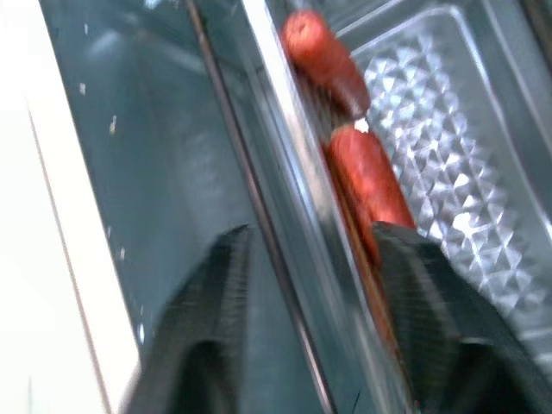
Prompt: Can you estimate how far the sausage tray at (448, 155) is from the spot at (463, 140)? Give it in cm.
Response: 1.7 cm

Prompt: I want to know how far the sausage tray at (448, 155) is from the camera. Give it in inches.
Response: 11.4 in

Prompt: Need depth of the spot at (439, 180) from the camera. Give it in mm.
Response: 291 mm

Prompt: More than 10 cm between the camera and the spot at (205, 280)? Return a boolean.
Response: false

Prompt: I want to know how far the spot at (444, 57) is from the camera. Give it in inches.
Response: 11.7 in

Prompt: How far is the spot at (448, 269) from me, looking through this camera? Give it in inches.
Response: 2.8 in

